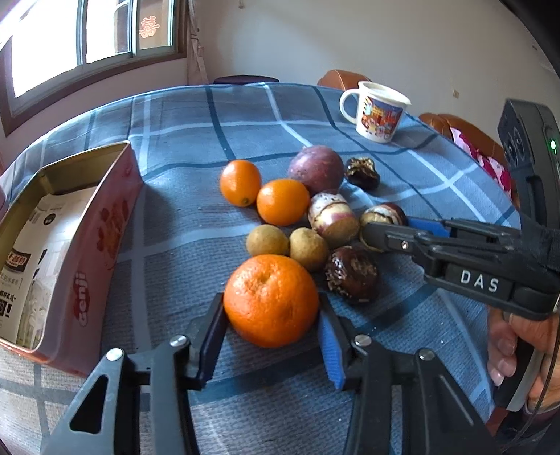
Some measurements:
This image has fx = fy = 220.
The distance between the lens and the point at x=353, y=183 is 22 cm.
The distance from the point at x=93, y=291 to the point at x=271, y=376 is 12 cm.
The estimated depth of the point at x=162, y=269 from the camera is 13 cm.
The estimated depth of the point at x=203, y=102 from the camera is 30 cm.
The point at x=271, y=376 appears at a camera distance of 9 cm.
Comparing the point at x=379, y=86 with the point at x=93, y=291, the nearer to the camera is the point at x=93, y=291.
The depth of the point at x=225, y=139 is 27 cm.
